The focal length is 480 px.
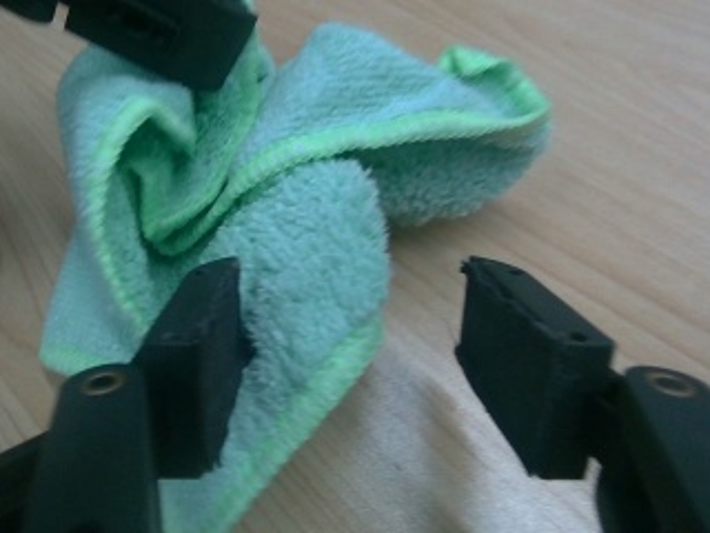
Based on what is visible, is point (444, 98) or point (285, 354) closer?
point (285, 354)

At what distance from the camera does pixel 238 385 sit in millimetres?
81

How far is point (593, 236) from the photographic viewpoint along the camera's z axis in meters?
0.157

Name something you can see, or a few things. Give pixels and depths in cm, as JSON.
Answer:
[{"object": "cloth", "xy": [307, 145], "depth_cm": 10.9}]

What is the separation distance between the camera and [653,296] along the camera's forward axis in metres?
0.145

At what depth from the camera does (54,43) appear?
0.229 m

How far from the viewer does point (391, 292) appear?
0.144 metres

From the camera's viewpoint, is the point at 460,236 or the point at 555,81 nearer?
the point at 460,236

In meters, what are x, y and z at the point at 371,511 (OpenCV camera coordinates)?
(0.004, 0.056, 0.111)

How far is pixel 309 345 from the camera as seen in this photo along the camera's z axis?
8.0cm

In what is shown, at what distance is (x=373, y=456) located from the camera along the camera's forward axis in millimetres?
118

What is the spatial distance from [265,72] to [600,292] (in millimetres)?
113

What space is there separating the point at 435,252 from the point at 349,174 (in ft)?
0.196

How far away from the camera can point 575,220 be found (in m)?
0.161

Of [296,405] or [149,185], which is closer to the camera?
[296,405]

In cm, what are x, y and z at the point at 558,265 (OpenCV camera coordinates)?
(6.1, 0.0, 15.1)

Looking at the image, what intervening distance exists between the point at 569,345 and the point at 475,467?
0.060 meters

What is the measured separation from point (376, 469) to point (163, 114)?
3.93 inches
